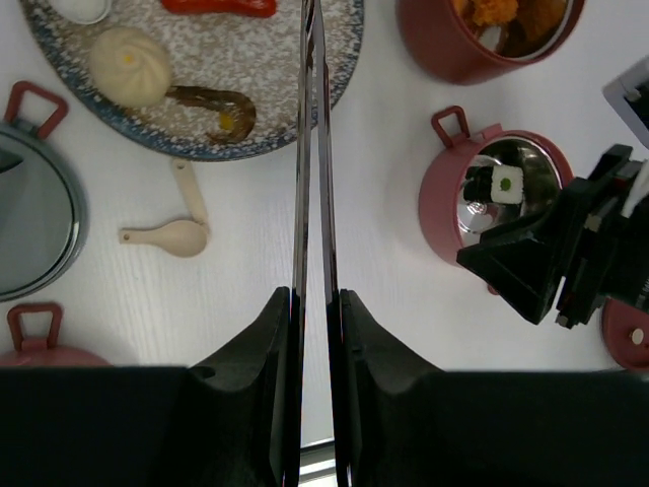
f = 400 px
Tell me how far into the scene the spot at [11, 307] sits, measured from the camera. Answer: about 12.9 in
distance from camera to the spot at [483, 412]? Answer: about 1.2 in
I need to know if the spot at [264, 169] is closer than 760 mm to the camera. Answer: yes
